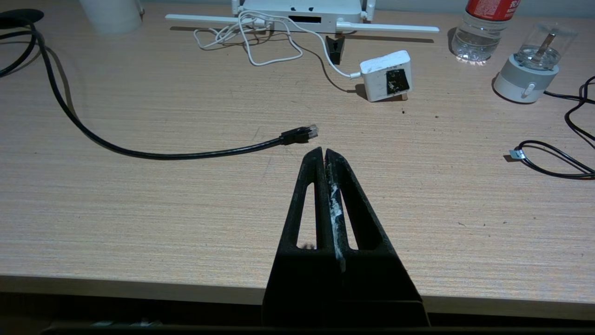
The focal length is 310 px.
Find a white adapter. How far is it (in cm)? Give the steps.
Pixel: (387, 69)
Edge pixels: (364, 82), (410, 70)
Size in the image = sqrt((410 - 364)^2 + (82 - 70)^2) = 48 px
Physical size: about 5.4 cm
Depth = focal length * physical size / size in the image = 310 * 5.4 / 48 = 34.9 cm
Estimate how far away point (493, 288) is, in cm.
22.6
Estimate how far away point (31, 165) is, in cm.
30.3
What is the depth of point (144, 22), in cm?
53.5
